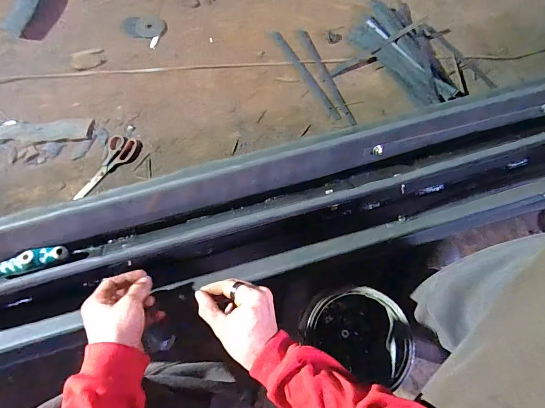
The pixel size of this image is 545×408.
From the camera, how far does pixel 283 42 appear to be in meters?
0.95

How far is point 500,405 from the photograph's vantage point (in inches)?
11.79

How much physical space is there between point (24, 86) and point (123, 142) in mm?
328

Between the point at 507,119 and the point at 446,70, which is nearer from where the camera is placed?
the point at 507,119

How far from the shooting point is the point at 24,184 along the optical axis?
83.1 centimetres

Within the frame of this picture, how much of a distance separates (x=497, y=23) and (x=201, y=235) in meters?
1.05

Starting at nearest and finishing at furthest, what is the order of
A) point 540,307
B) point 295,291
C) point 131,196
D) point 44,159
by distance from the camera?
point 540,307 < point 131,196 < point 295,291 < point 44,159

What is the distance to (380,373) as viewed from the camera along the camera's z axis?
2.067ft

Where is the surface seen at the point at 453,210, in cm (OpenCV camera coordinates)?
(26.6, 0.9, 48.4)

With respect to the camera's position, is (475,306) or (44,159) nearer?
(475,306)

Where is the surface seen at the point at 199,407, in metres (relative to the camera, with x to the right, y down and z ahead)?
(-0.110, 0.305, 0.494)

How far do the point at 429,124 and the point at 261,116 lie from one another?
47.1 cm

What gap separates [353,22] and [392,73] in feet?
0.68

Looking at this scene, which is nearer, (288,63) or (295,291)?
(295,291)

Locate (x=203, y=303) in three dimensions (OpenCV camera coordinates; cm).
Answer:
(-8.1, 11.8, 39.0)

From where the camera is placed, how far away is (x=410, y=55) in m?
0.89

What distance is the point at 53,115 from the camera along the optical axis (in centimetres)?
88.0

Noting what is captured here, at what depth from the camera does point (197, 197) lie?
0.49m

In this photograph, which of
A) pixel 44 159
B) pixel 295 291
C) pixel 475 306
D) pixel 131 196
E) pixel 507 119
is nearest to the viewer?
pixel 475 306

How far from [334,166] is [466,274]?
0.23m

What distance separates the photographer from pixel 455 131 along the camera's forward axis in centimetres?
52.2

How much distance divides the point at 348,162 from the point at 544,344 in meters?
0.31

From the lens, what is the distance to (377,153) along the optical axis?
1.670ft
